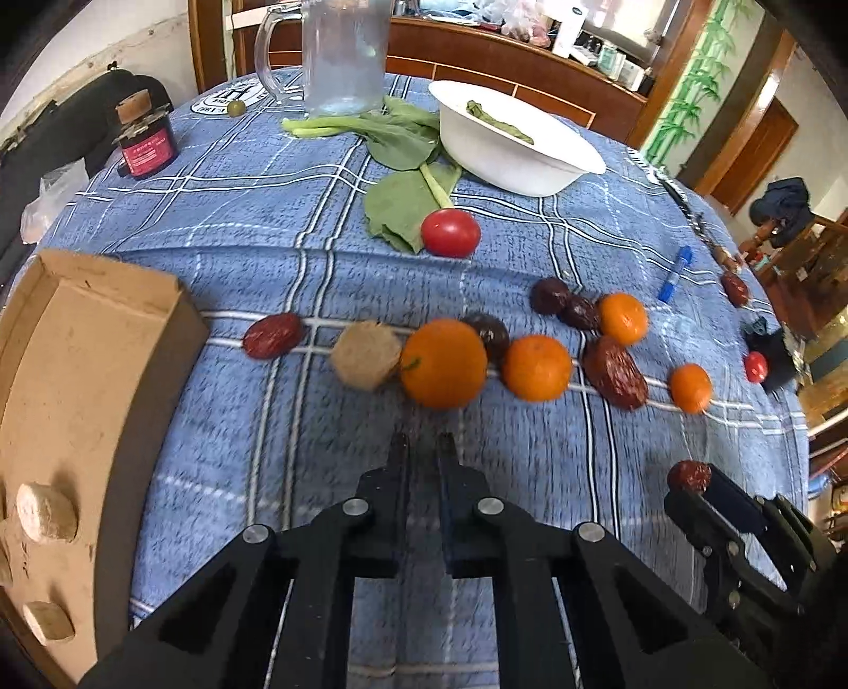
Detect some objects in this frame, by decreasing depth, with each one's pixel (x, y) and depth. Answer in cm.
- blue pen: [685, 255]; 24.4 cm
- white bowl: [559, 156]; 22.8 cm
- green leafy vegetable: [396, 208]; 19.1 cm
- dried red date: [580, 313]; 16.5 cm
- red cherry tomato: [453, 232]; 16.4 cm
- orange fruit: [624, 318]; 16.2 cm
- orange fruit: [690, 386]; 15.3 cm
- dried red date: [609, 367]; 14.6 cm
- dried red date: [273, 336]; 13.3 cm
- orange fruit: [535, 368]; 13.2 cm
- beige mushroom piece: [365, 353]; 13.0 cm
- orange fruit: [443, 364]; 12.0 cm

